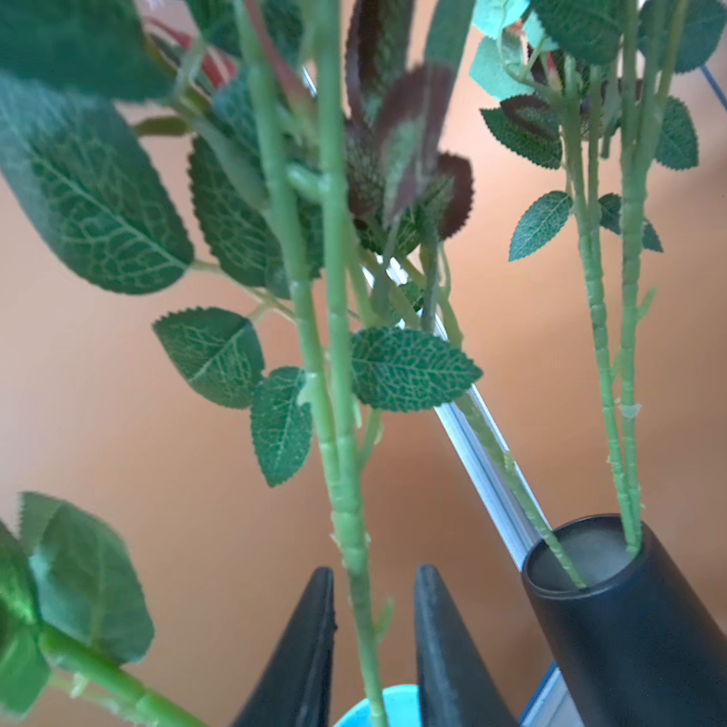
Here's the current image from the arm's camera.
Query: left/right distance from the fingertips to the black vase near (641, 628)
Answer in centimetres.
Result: That's 12.0 centimetres to the right.
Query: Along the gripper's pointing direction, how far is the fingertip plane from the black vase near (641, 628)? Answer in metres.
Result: Around 0.051 metres to go.
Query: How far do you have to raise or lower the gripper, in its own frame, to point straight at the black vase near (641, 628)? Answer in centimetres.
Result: Go 9.7 centimetres down.
